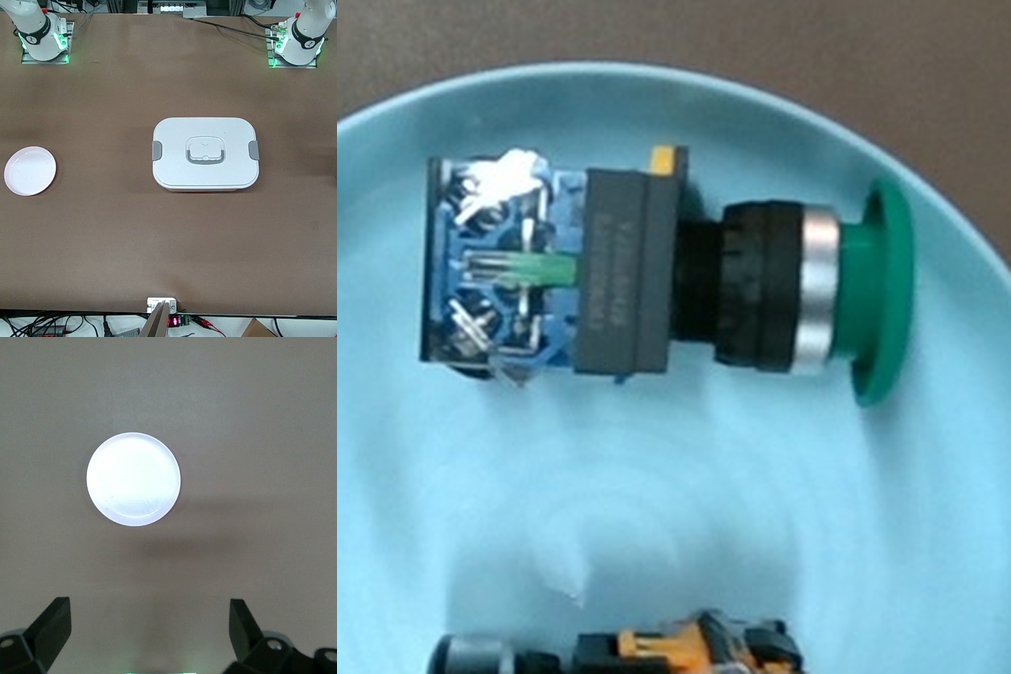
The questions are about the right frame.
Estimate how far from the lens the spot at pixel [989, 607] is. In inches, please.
7.8 inches.

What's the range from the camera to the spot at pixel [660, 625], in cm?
19.8 centimeters.

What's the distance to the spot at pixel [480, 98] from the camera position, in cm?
17.5 centimeters.

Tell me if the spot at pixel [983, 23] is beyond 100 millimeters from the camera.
Yes.

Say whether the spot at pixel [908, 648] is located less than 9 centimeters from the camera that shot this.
No.

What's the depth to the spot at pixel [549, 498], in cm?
19.6 centimeters.

